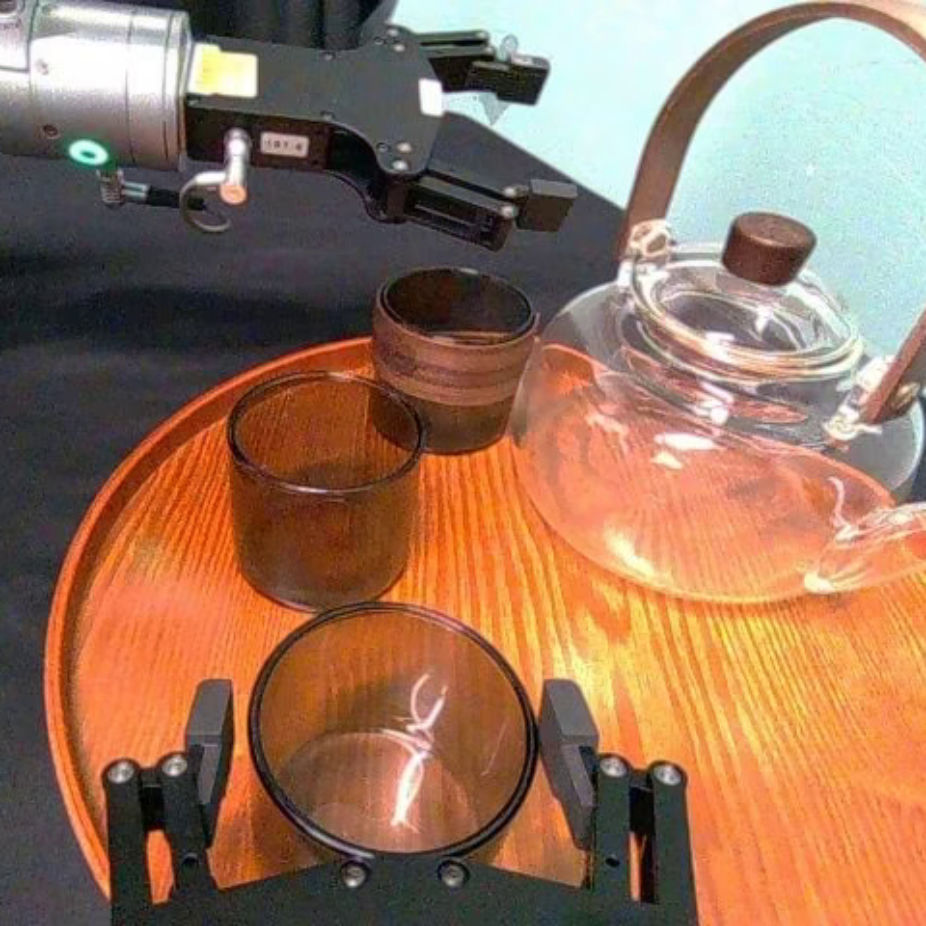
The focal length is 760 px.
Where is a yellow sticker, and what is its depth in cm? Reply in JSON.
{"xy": [222, 72], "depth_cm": 29.5}
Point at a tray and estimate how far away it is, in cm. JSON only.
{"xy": [817, 714], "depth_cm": 24.7}
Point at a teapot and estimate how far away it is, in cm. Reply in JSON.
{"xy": [714, 438], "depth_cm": 24.9}
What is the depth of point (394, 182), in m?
0.289
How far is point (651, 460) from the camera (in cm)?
26.1
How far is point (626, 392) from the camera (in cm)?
26.7
